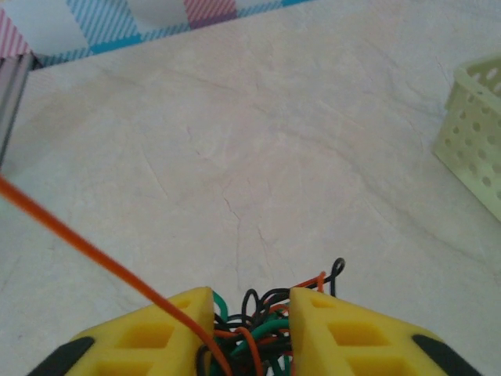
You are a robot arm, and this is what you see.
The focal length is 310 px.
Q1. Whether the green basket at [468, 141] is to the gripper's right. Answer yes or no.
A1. Yes

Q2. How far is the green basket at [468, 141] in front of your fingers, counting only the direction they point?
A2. 16 centimetres

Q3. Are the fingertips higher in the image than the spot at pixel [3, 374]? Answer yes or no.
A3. Yes

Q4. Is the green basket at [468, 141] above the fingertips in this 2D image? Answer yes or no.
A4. Yes

